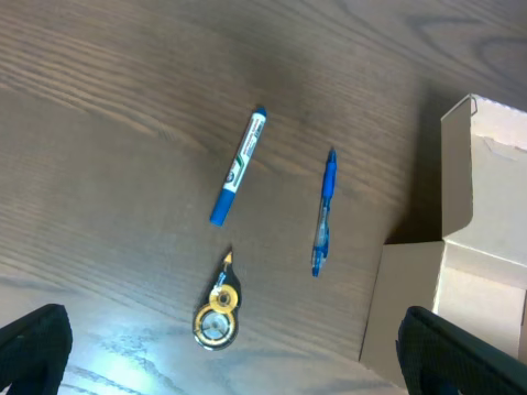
The box located at <506, 252> sits 33.0 cm from the gripper's fingertips.
Distance from the claw tips to the blue cap located at <222, 205> is estimated at 28.7 cm.
Only counting the approach direction, the blue marker located at <259, 117> is forward of the fingertip plane by 32.6 cm.
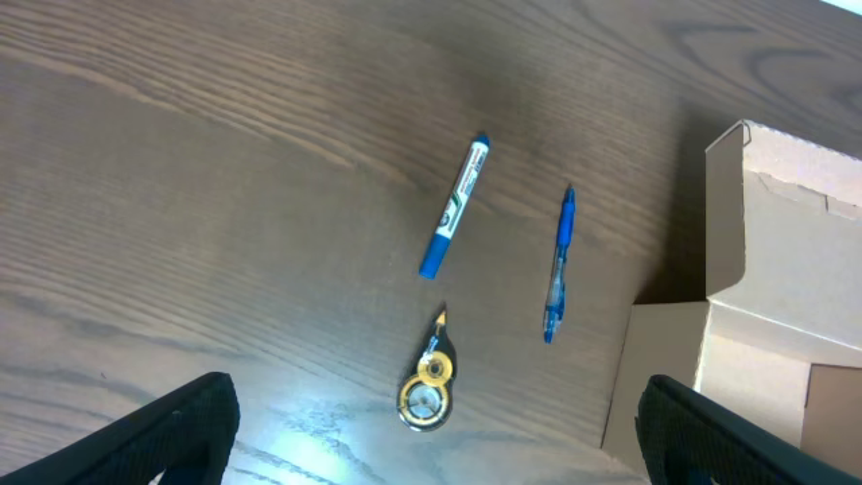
The blue cap located at <438, 247> sits 28.9 cm from the gripper's fingertips.
Distance from the claw tips to the blue pen located at <555, 307> is estimated at 31.7 cm.
Only counting the approach direction, the box located at <737, 344> is forward of the fingertip plane by 25.4 cm.
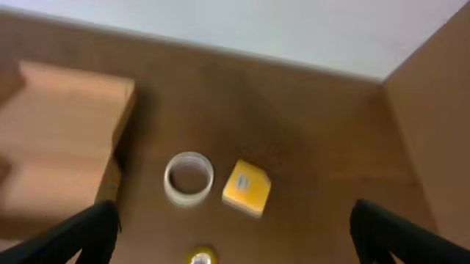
The tape roll located at <193, 160> sits 39.5 cm from the gripper's fingertips.
Distance from the claw tips to the yellow notepad located at <247, 188> is estimated at 37.8 cm.
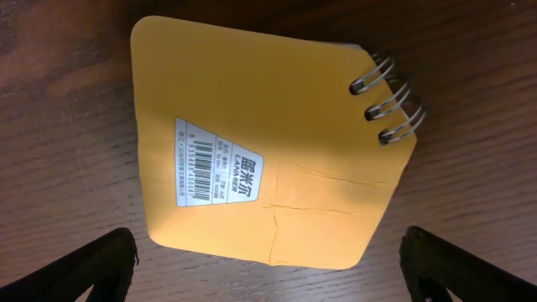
The yellow notepad located at <271, 172> sits 3.1 cm from the gripper's fingertips.
